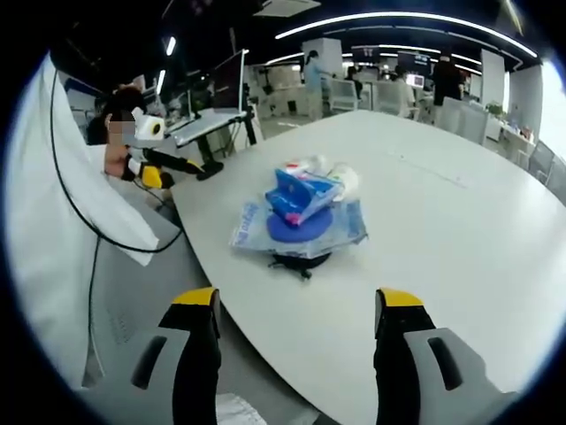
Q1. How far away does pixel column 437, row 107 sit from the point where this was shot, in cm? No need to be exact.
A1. 170 centimeters

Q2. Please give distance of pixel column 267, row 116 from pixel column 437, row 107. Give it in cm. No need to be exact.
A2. 398 centimeters

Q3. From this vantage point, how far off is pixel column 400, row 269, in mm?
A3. 237 millimeters

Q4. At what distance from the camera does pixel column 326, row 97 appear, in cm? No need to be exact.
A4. 310 centimeters

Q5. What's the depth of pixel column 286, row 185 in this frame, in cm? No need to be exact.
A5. 36 centimeters

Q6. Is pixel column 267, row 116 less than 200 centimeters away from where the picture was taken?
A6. no

